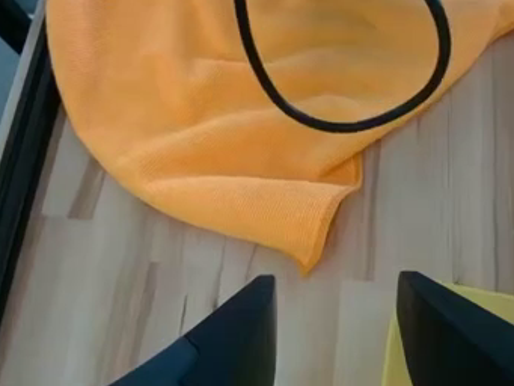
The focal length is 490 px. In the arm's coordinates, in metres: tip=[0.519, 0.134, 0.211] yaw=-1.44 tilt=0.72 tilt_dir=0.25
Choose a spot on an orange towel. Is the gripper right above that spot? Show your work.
Orange towel: at (183, 128)
Spot straight below the gripper: (343, 359)
Error right in the image ≈ -0.106 m
Error up in the image ≈ 0.158 m
Image right, in the arm's axes = (cos(yaw), sin(yaw)) = (cos(-1.44), sin(-1.44)) = (0.130, -0.991)
Image up, in the arm's axes = (-sin(yaw), cos(yaw)) = (0.991, 0.130)
Move = error right * image right + error up * image up = -0.106 * (0.130, -0.991) + 0.158 * (0.991, 0.130) = (0.143, 0.126) m
Target = tip + move = (0.519, 0.134) + (0.143, 0.126) = (0.662, 0.260) m
Length of the move = sqrt(0.143^2 + 0.126^2) = 0.191 m
Lined up (within 0.02 m)? 0.191 >= 0.02, so no
